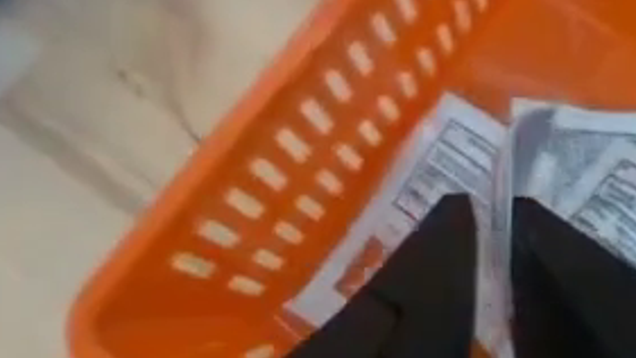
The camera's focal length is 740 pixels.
The surface at (514, 89) and the surface at (605, 297): which is further from the camera?
Answer: The surface at (514, 89)
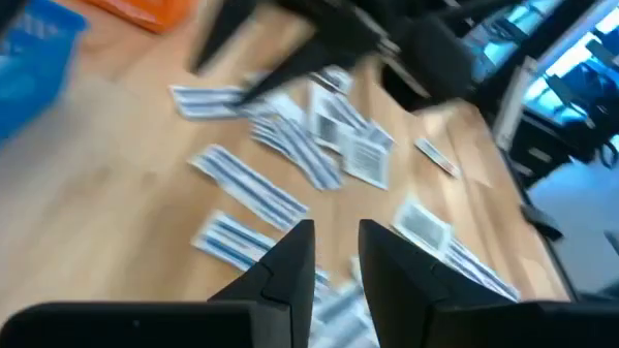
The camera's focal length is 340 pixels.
The surface at (141, 250) and the surface at (455, 327): which is further from the camera?
Answer: The surface at (141, 250)
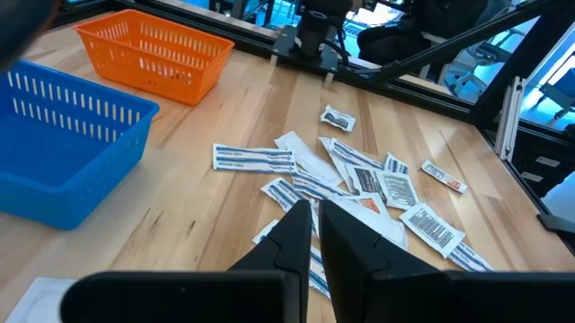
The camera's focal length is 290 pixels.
The surface at (82, 149) and the surface at (333, 82): which is further from the camera?
Answer: The surface at (333, 82)
